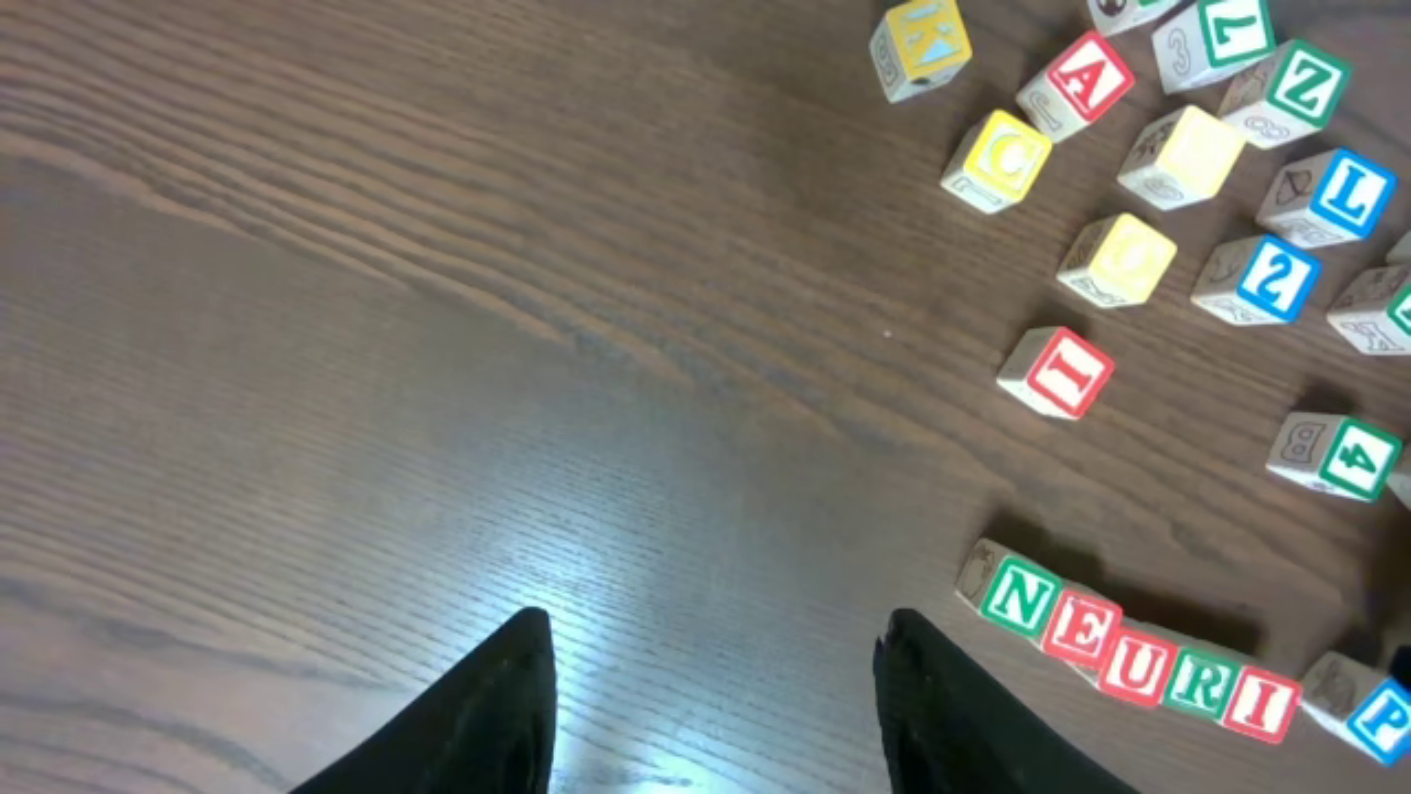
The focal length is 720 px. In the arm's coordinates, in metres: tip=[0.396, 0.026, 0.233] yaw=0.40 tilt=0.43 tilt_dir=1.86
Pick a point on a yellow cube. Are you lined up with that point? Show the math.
Yellow cube: at (1118, 256)
Where the gripper would land: (683, 455)
Offset right in the image ≈ 0.187 m
Offset up in the image ≈ 0.089 m
Image right, in the arm's axes = (cos(yaw), sin(yaw)) = (cos(0.40), sin(0.40)) = (0.921, 0.389)
Image up, in the arm's axes = (-sin(yaw), cos(yaw)) = (-0.389, 0.921)
Move = offset right * image right + offset up * image up = 0.187 * (0.921, 0.389) + 0.089 * (-0.389, 0.921) = (0.138, 0.155) m
Target = tip + move = (0.396, 0.026) + (0.138, 0.155) = (0.534, 0.181) m
Distance to move = sqrt(0.138^2 + 0.155^2) = 0.208 m
Lined up (within 0.02 m)? 0.208 >= 0.02, so no
